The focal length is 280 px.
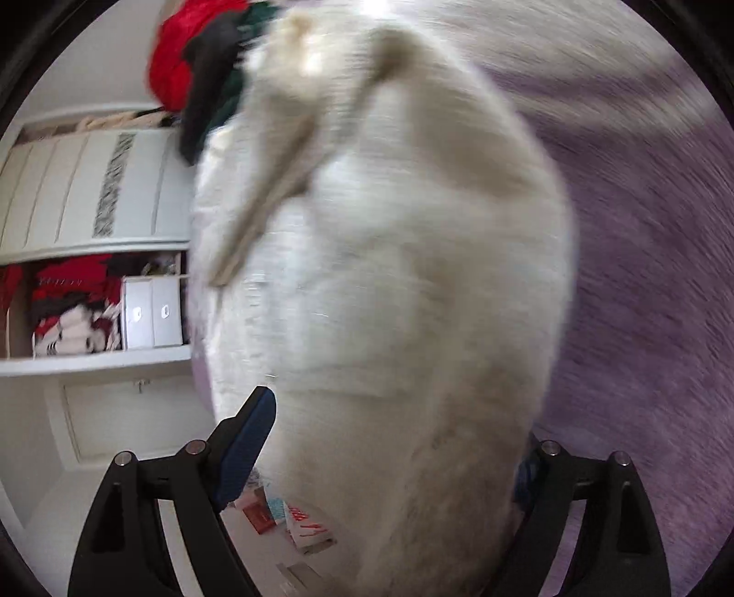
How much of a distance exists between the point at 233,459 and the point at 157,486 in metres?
0.028

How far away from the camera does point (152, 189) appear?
1471 mm

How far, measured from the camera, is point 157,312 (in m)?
1.412

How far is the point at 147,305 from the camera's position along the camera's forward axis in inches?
53.78

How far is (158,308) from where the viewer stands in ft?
4.654

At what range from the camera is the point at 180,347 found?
1.452m

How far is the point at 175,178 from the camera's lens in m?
1.589

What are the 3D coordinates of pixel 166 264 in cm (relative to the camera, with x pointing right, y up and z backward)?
(-140.3, 32.6, -157.0)

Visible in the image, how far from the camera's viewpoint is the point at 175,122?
152.0cm

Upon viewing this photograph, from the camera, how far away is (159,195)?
150.9 centimetres

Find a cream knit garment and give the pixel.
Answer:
(390, 284)

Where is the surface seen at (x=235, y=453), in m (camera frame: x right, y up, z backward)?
(-0.044, -0.046, -0.076)

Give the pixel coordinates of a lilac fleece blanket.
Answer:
(642, 275)
